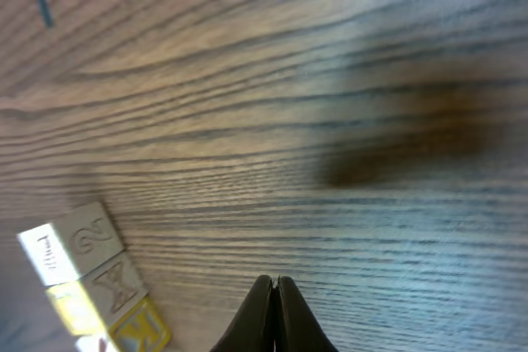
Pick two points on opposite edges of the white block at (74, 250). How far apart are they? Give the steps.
True size ≈ 2.9 cm
Edges: (59, 219), (86, 273)
Apparent size = √((86 - 59)² + (273 - 219)²) = 60 px
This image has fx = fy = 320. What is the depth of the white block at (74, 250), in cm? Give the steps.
Distance from the camera = focal length · true size / apparent size = 320 · 2.9 / 60 = 15.5 cm
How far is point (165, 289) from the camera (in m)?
0.175
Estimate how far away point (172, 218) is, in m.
0.156
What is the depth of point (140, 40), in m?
0.131
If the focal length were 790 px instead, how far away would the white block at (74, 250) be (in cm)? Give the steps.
Distance from the camera = focal length · true size / apparent size = 790 · 2.9 / 60 = 38.2 cm
